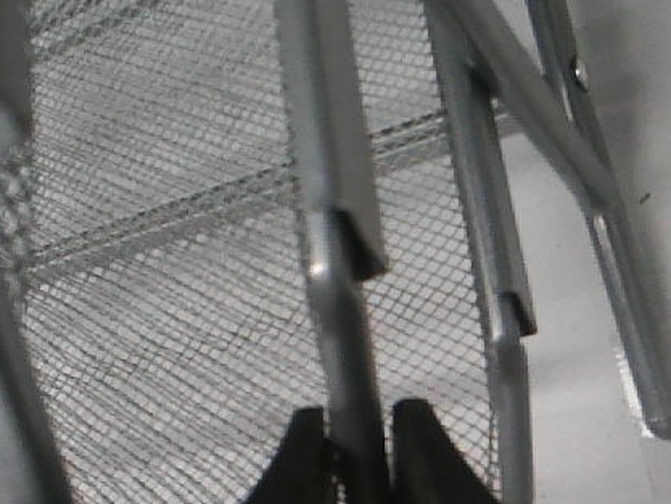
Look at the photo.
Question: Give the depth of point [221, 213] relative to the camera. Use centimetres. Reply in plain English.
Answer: Measured from the camera, point [221, 213] is 28.1 cm away.

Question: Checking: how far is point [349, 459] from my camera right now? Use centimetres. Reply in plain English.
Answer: From the viewpoint of this photo, point [349, 459] is 9.7 cm away.

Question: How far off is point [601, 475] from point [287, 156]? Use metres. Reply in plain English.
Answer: The estimated distance from point [601, 475] to point [287, 156] is 0.139 m.

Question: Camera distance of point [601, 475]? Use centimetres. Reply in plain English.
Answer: The distance from the camera to point [601, 475] is 20.3 cm.

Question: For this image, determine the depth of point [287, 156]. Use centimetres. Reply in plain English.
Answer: Point [287, 156] sits 26.8 cm from the camera.

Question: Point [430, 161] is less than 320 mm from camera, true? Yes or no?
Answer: Yes

